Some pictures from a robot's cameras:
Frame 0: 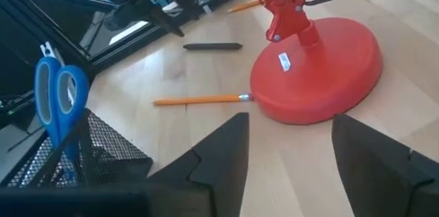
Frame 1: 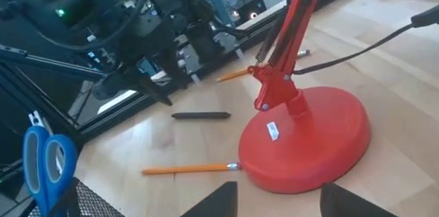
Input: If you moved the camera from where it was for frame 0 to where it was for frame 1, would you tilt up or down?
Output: Up
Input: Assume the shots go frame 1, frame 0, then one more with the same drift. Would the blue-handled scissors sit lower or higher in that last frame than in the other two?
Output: Higher
